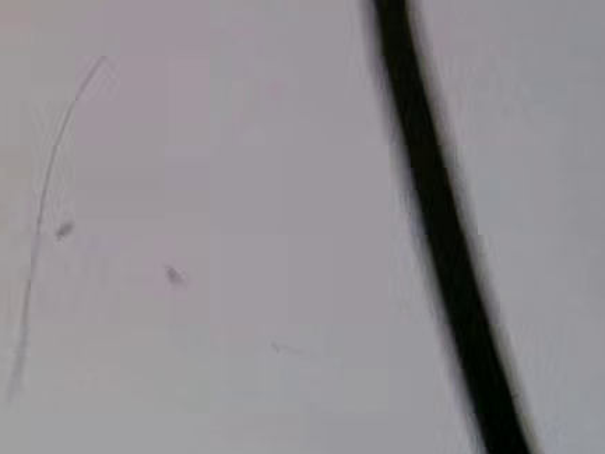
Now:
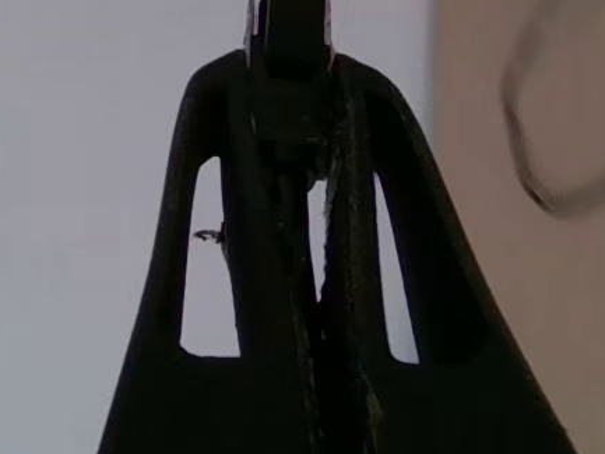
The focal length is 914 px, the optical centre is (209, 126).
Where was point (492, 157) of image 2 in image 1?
out of view
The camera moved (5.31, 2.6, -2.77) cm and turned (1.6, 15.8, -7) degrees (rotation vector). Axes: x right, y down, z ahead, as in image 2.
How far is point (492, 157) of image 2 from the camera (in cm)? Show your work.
Same point in image 1: out of view, so can't triangulate
Depth by eye ≈ 54.2 cm
